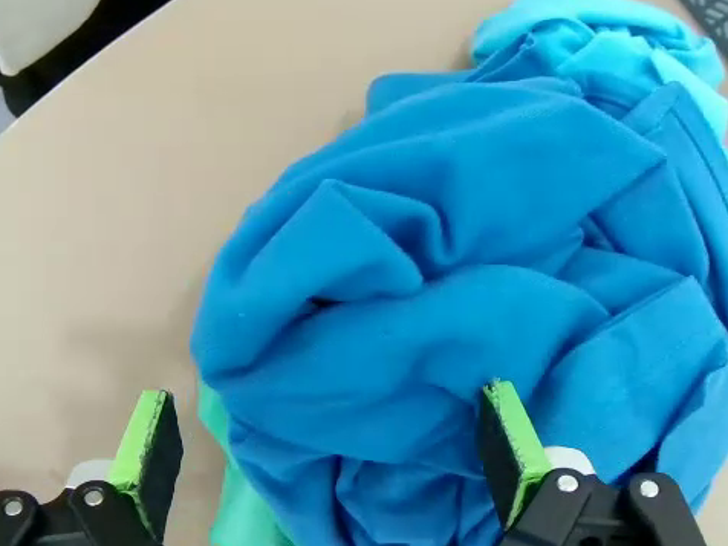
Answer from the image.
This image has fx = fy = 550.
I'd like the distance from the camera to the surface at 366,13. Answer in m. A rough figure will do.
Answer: The camera is 0.31 m from the surface at 366,13.
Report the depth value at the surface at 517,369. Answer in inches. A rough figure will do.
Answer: Roughly 6 in from the viewpoint.
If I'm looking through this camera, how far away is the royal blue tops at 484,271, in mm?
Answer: That's 155 mm.
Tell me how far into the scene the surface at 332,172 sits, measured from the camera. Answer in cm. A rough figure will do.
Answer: Its depth is about 15 cm.
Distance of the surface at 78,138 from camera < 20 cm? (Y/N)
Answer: N
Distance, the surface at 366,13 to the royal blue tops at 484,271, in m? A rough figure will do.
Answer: That's roughly 0.22 m.
